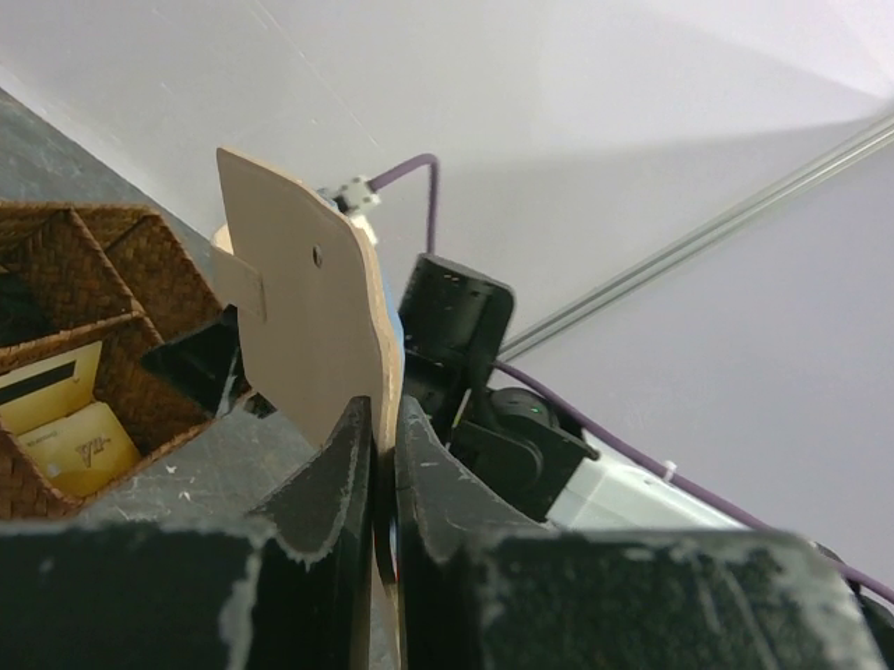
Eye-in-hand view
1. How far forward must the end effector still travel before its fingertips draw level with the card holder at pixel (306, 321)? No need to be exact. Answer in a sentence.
Only counting the approach direction, the card holder at pixel (306, 321) is forward of the fingertip plane by 4 centimetres.
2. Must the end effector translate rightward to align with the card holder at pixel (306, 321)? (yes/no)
no
